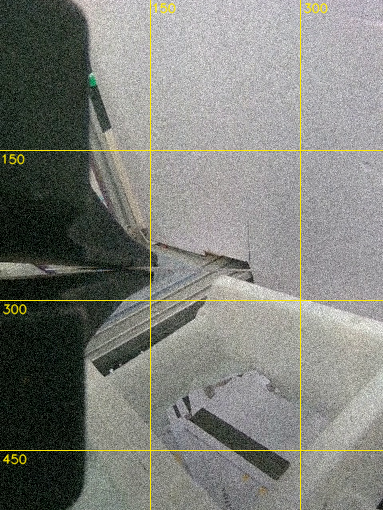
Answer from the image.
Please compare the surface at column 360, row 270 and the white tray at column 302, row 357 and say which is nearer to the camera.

white tray at column 302, row 357

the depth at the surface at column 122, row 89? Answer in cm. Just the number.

49.2

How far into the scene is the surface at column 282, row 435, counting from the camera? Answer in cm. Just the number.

19.3

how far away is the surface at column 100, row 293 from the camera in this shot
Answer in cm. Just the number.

8.7

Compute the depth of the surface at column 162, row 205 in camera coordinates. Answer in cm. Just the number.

55.4

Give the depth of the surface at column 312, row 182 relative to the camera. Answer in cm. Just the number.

28.7

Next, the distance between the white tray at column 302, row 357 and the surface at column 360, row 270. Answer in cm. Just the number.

11.6

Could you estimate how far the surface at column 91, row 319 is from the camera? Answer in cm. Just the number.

8.1

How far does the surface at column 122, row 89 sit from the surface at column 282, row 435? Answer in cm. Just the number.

47.4

